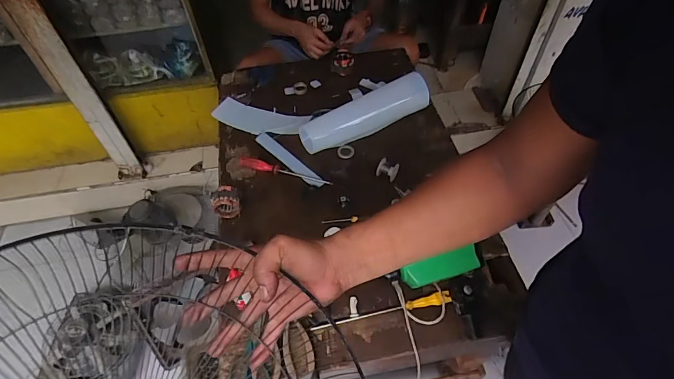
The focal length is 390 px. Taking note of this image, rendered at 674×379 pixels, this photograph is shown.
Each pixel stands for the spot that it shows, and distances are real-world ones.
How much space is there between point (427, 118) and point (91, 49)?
125.2 cm

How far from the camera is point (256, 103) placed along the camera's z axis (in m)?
1.241

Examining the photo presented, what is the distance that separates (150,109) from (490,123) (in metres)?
1.525

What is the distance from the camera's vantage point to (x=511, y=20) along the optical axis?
169.2 centimetres

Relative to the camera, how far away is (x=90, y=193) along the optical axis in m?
1.722

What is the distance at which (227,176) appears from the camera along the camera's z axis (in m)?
1.065

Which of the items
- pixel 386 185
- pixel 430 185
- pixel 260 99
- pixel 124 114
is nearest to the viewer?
pixel 430 185

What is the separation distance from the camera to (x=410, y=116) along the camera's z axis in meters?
1.145

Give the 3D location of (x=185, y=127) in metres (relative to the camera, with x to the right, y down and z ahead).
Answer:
(-0.670, -0.276, 1.731)

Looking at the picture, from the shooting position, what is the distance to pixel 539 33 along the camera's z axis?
147.3 cm

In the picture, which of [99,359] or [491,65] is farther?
[491,65]

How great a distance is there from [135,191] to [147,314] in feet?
2.111

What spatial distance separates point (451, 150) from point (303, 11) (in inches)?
32.54

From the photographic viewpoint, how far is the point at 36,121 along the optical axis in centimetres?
156.9

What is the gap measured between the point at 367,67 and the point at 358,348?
0.918 metres

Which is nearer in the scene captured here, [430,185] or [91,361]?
[430,185]

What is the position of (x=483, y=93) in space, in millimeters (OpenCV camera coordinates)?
(723, -476, 1929)

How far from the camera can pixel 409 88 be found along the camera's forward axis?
3.708ft

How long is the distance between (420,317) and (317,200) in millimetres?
369

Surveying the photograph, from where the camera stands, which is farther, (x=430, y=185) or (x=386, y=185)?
(x=386, y=185)

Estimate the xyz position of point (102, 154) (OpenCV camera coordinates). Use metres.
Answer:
(-1.062, -0.159, 1.767)

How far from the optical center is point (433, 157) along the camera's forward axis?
1078 mm

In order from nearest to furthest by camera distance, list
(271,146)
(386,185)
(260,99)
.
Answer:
(386,185), (271,146), (260,99)
